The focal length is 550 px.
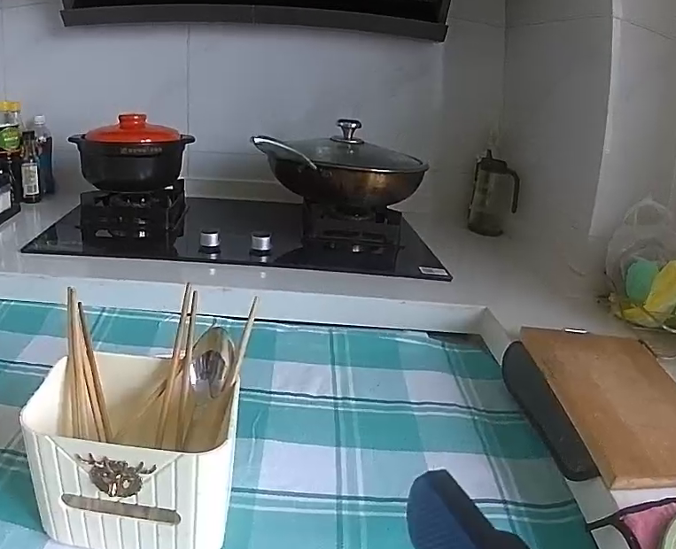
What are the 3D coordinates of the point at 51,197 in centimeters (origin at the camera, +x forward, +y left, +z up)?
(118.4, 68.4, 20.0)

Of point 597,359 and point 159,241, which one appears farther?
point 159,241

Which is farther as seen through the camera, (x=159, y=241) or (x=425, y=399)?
(x=159, y=241)

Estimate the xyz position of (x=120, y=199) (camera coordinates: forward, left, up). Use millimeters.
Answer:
(990, 416, 150)

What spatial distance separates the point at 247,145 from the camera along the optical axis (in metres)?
1.293

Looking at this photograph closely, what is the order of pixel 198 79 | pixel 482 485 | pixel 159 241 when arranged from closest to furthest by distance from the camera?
pixel 482 485, pixel 159 241, pixel 198 79

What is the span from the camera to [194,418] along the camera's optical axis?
440 millimetres

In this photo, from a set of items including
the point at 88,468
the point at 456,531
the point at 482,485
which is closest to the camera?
the point at 456,531

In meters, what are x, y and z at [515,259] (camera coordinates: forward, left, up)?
(1.110, -0.379, 0.036)

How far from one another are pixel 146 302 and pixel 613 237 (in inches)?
32.06

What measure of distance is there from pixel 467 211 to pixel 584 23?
0.611m

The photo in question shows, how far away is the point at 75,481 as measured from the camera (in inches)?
13.73

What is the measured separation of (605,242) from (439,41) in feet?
1.940

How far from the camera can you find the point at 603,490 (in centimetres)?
46.1

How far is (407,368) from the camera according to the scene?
752 millimetres

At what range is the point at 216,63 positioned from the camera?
121.8 centimetres

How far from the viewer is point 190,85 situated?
1226 mm

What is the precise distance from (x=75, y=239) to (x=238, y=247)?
0.994ft

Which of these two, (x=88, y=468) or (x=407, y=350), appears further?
(x=407, y=350)

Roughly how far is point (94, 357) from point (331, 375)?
0.342m

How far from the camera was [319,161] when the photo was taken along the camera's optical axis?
93.2 cm

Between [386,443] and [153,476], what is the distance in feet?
1.002

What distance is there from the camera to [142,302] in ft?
2.566
